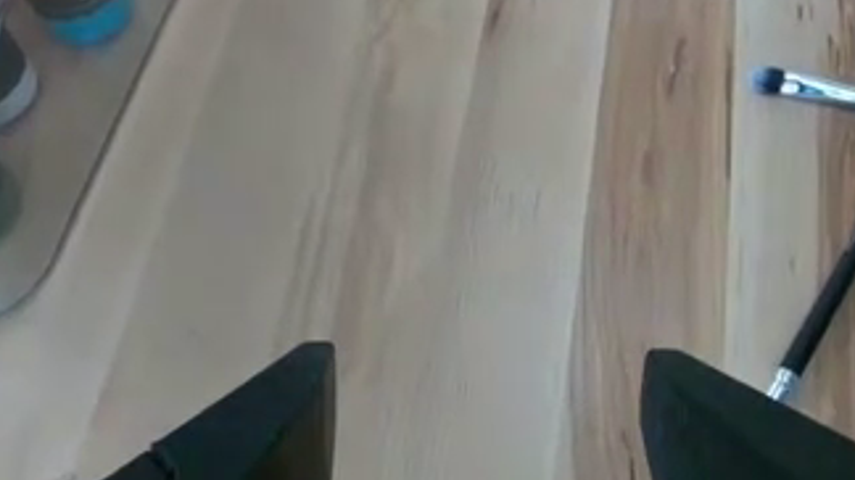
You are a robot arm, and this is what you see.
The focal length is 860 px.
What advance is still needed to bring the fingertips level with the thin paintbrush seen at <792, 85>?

19.1 cm

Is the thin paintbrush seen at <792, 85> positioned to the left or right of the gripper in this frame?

right

